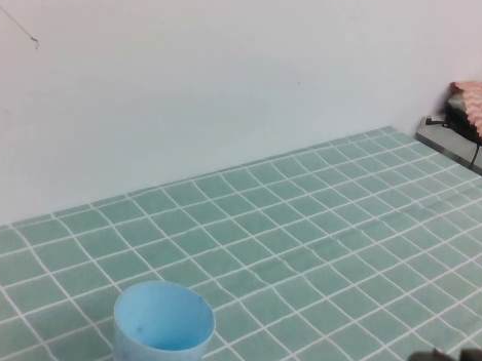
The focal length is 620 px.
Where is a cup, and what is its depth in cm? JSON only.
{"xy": [164, 322], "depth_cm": 50.9}
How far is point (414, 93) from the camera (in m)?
1.03
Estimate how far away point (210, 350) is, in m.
0.57
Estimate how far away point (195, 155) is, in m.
0.78
